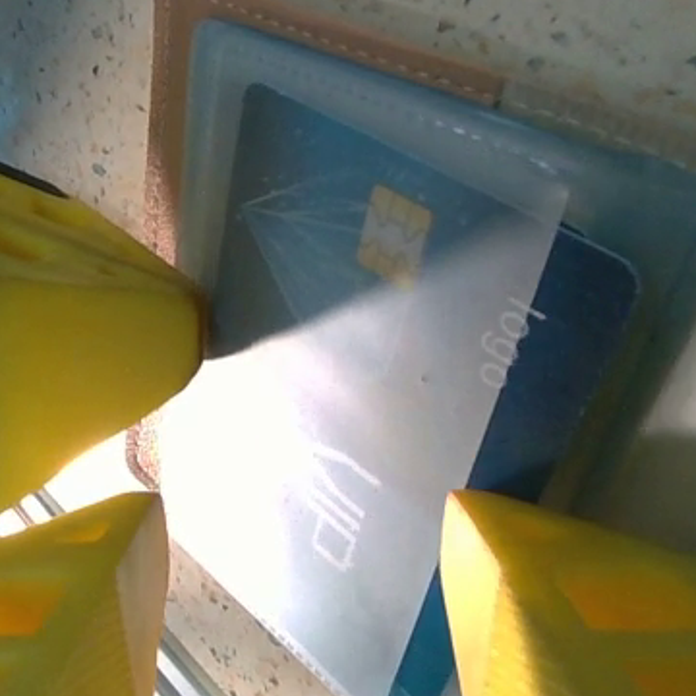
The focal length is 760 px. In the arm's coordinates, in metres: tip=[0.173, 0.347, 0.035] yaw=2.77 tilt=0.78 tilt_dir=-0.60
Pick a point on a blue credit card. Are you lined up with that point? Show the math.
Blue credit card: pixel (335, 217)
Going straight down, the gripper lands at: (371, 484)
Gap right in the picture ≈ -0.007 m
Gap up in the picture ≈ 0.036 m
Picture right, in the arm's axes = (cos(yaw), sin(yaw)) = (cos(2.77), sin(2.77)) = (-0.932, 0.363)
Picture up, in the arm's axes = (-sin(yaw), cos(yaw)) = (-0.363, -0.932)
Move = gap right × picture right + gap up × picture up = -0.007 × (-0.932, 0.363) + 0.036 × (-0.363, -0.932) = (-0.007, -0.036) m
Goal = tip + move = (0.173, 0.347) + (-0.007, -0.036) = (0.166, 0.311) m
Distance to move = √((-0.007)² + (-0.036)²) = 0.037 m
Lined up (within 0.02 m)? 0.037 ≥ 0.02, so no
